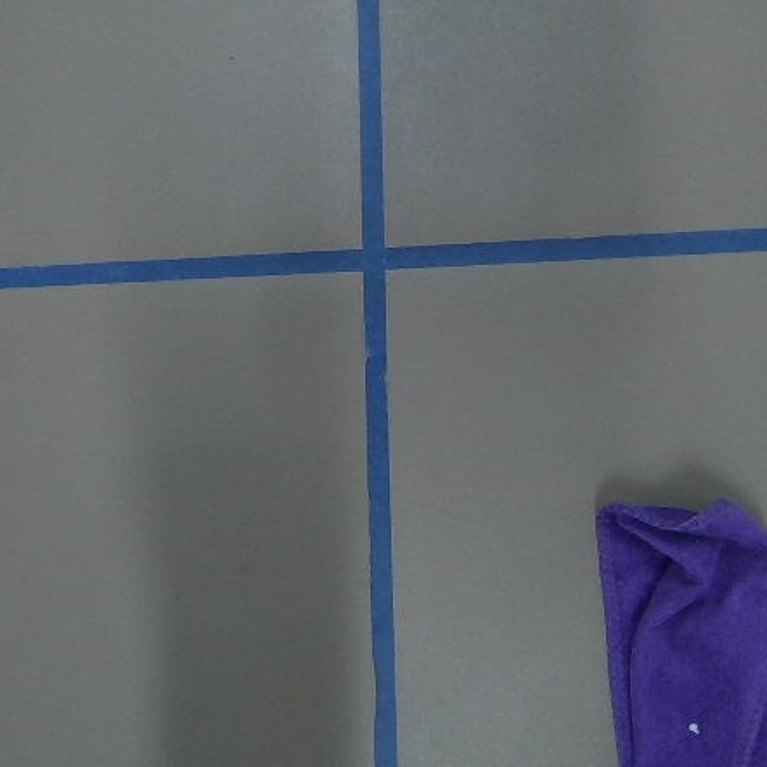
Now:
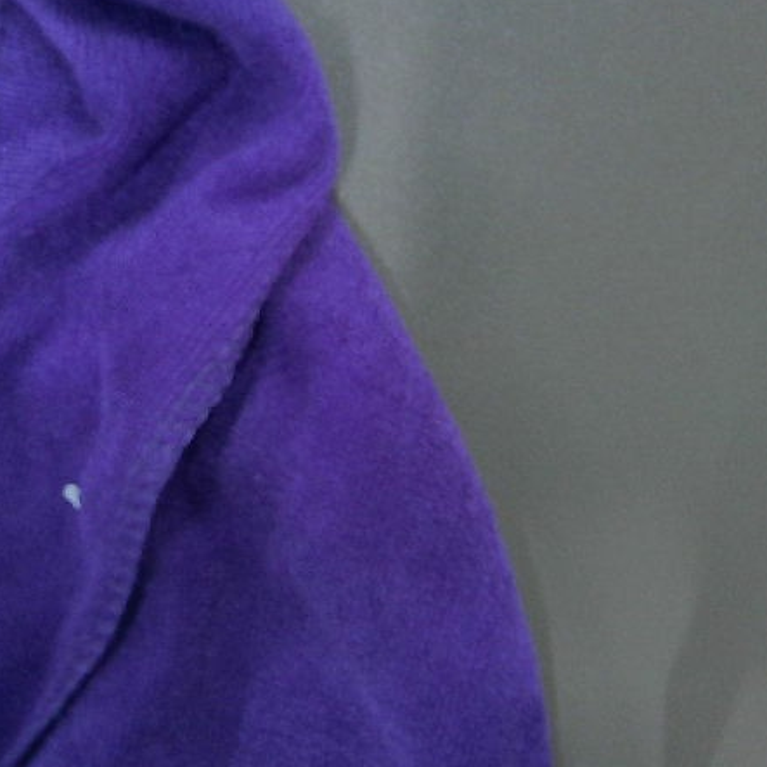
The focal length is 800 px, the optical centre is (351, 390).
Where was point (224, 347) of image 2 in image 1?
[765, 660]
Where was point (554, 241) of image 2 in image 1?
out of view
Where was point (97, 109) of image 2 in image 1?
[690, 574]
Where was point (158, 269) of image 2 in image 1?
[727, 632]
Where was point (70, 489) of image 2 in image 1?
[692, 725]
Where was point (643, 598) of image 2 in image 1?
out of view
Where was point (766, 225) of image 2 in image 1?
out of view
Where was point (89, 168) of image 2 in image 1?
[689, 596]
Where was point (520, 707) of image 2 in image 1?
out of view
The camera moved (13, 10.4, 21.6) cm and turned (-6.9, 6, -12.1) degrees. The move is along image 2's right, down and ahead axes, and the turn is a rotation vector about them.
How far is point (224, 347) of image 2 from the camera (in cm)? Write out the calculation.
Match in image 1: (765, 660)
Lens distortion: small
With the camera's turn undone = (765, 660) rotated by (6.9, -6, 12.1) degrees = (602, 613)
Parallax in x = 602 − 224 = 378 px
Pixels from centre = 602 − 351 = 251 px
Depth = (focal length × move right − pixels from centre × move ahead) ÷ parallax = (800 × 13 − 251 × 21.6) ÷ 378 = (10400 − 5421.6) ÷ 378 = 4978.4 ÷ 378 = 13.2 cm
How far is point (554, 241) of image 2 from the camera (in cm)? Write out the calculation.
Match in image 1: out of view, so can't triangulate
Depth ≈ 14.6 cm
